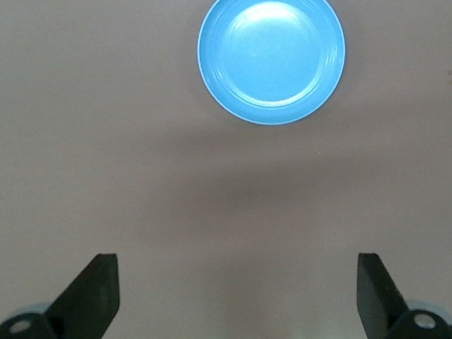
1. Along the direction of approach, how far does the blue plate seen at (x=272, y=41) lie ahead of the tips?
About 16.0 inches along the axis.
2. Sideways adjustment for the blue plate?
Around 0.8 inches to the right.
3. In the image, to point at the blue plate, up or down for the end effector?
Up, in the camera frame.
